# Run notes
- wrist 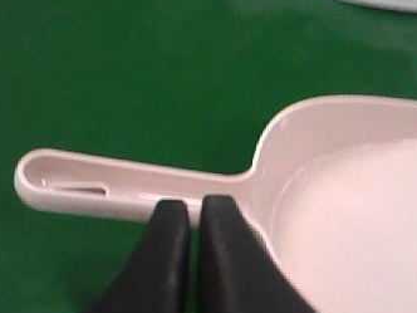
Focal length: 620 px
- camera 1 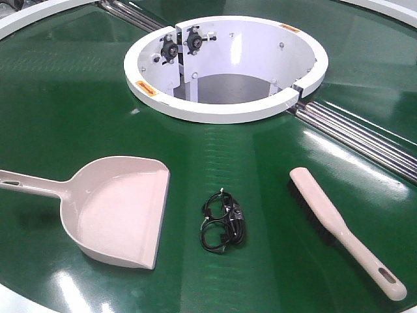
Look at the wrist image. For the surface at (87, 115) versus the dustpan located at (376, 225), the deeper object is the surface at (87, 115).
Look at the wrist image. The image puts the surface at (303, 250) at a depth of 390 mm.
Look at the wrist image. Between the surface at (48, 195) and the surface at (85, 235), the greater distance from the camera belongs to the surface at (85, 235).
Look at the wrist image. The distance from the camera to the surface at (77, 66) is 532 mm.
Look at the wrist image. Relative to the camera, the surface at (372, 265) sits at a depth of 383 mm.
